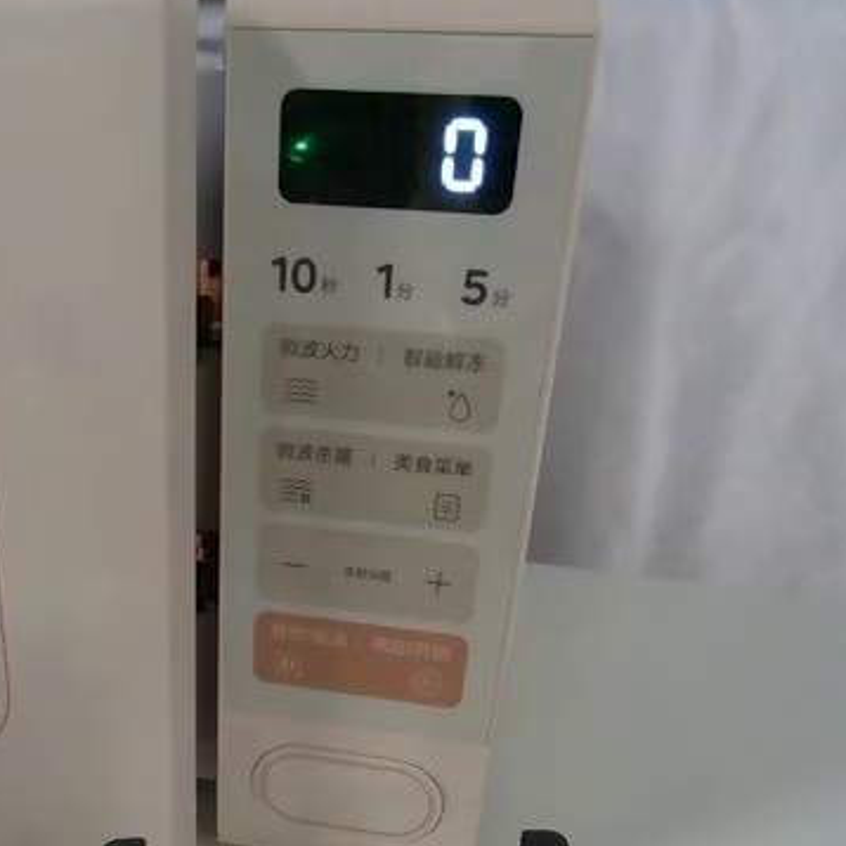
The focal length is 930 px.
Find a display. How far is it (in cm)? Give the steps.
Pixel: (355, 147)
Endpoints: (282, 143), (516, 156)
Size in pixels = sqrt((516 - 282)**2 + (156 - 143)**2) = 234 px
True size ~ 5.2 cm
Distance = focal length * true size / size in pixels = 930 * 5.2 / 234 = 20.7 cm
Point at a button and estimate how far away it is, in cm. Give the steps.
Pixel: (341, 790)
Endpoints: (255, 777), (439, 806)
Size in pixels = sqrt((439 - 255)**2 + (806 - 777)**2) = 186 px
True size ~ 5.6 cm
Distance = focal length * true size / size in pixels = 930 * 5.6 / 186 = 28.0 cm
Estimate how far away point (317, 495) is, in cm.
24.4
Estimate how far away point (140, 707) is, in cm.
24.6
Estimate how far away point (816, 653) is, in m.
0.463
